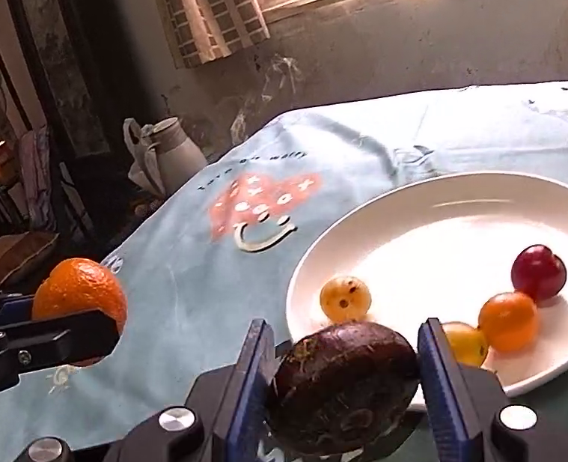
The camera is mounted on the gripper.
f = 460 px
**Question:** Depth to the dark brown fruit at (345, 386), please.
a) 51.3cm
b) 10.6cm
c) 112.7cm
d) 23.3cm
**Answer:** b)

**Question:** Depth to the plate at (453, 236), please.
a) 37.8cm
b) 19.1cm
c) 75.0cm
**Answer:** a)

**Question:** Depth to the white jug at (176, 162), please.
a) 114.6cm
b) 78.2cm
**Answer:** a)

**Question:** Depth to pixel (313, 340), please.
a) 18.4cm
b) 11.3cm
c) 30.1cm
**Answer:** b)

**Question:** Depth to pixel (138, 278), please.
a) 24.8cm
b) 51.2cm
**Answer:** b)

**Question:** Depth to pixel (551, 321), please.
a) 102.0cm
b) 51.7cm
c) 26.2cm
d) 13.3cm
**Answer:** c)

